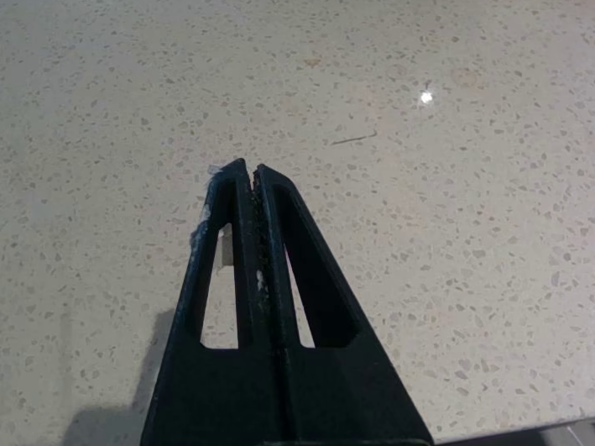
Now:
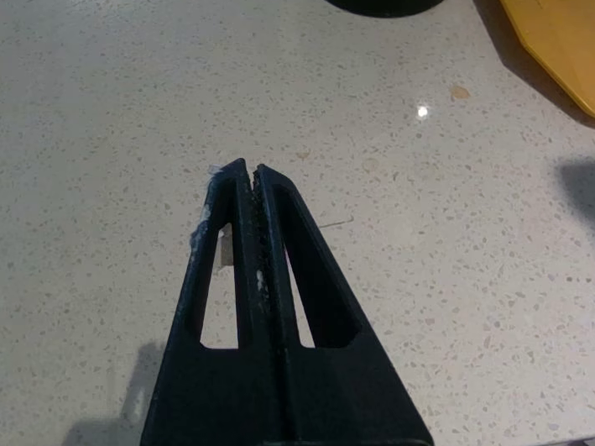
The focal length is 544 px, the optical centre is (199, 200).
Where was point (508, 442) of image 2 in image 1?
[592, 407]
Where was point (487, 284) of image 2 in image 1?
[551, 209]
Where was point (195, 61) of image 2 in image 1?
out of view
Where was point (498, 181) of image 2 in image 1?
[557, 89]
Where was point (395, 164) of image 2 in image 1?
[427, 70]
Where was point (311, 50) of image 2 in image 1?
out of view
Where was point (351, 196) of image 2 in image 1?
[373, 108]
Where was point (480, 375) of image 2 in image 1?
[549, 321]
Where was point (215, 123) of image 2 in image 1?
[204, 27]
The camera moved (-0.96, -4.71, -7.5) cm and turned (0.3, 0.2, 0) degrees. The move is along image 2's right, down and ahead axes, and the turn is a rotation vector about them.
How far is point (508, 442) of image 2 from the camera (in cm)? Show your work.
Match in image 1: (592, 407)
Lens distortion: too large to triangulate
Depth ~ 29.2 cm
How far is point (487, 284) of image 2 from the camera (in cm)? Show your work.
Match in image 1: (551, 209)
Lens distortion: small
Corrected for the turn = (551, 209) rotated by (-0.3, -0.2, 0) degrees = (548, 212)
Parallax in y = 212 - 284 = -72 px
Pixels from centre = 212 - 200 = 12 px
Depth = (focal length * move down - pixels from centre * move ahead) / parallax = (544 * (-4.71) - 12 * (-7.5)) / (-72) = (-2562.24 - (-90)) / (-72) = -2472.24 / (-72) = 34.3 cm
